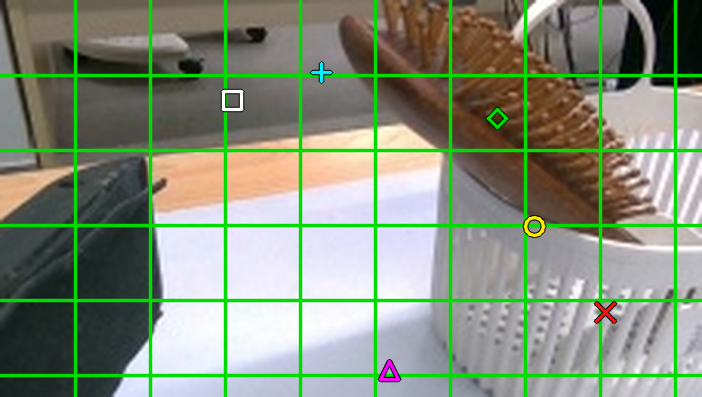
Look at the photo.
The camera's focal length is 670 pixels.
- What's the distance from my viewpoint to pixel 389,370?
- about 0.302 metres
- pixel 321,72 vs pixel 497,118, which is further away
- pixel 321,72
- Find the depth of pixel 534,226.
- about 0.228 metres
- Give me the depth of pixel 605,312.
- about 0.236 metres
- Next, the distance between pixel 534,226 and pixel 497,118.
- about 0.051 metres
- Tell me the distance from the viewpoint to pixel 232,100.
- about 1.852 metres
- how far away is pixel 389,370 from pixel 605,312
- about 0.105 metres
